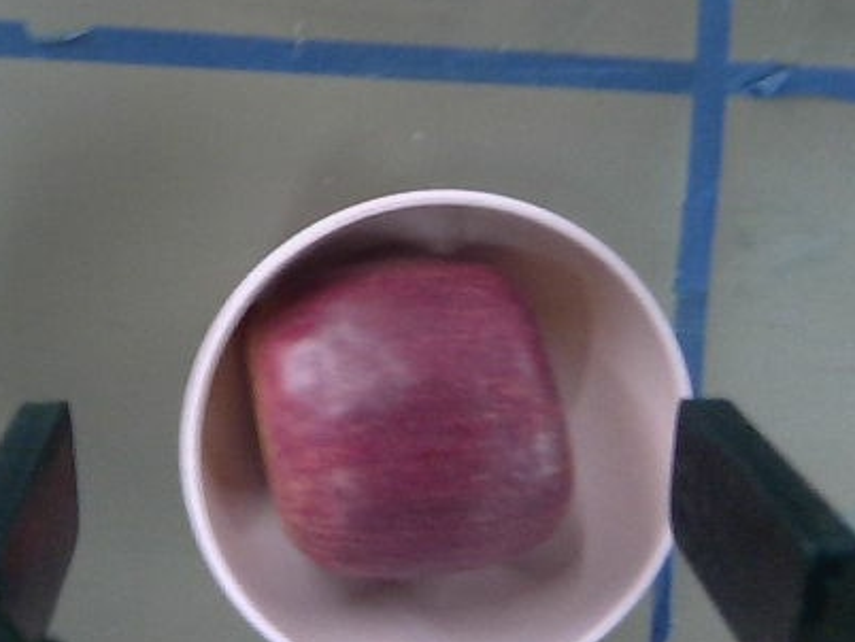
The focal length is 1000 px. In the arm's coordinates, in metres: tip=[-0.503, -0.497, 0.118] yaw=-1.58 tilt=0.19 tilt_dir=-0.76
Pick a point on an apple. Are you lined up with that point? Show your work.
Apple: at (405, 400)
Spot straight below the gripper: (321, 366)
Offset right in the image ≈ 0.018 m
Offset up in the image ≈ -0.007 m
Image right, in the arm's axes = (cos(yaw), sin(yaw)) = (cos(-1.58), sin(-1.58)) = (-0.009, -1.000)
Image up, in the arm's axes = (-sin(yaw), cos(yaw)) = (1.000, -0.009)
Move = offset right · image right + offset up · image up = 0.018 · (-0.009, -1.000) + (-0.007) · (1.000, -0.009) = (-0.007, -0.018) m
Target = tip + move = (-0.503, -0.497) + (-0.007, -0.018) = (-0.510, -0.515) m
Distance to move = √((-0.007)² + (-0.018)²) = 0.019 m
Lined up (within 0.02 m)? 0.019 < 0.02, so yes
